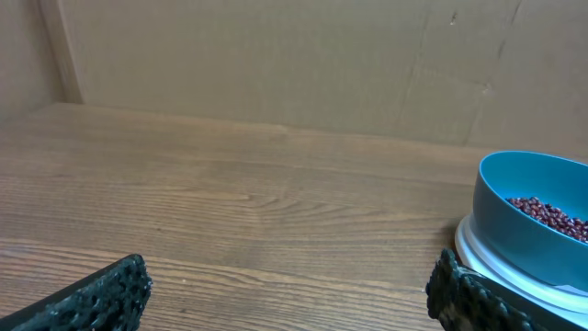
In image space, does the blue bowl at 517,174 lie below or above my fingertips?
above
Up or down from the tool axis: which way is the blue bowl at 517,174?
down
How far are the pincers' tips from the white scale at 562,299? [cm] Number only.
29.1
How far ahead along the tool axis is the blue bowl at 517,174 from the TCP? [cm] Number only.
24.0
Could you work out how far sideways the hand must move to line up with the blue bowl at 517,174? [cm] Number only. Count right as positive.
26.3
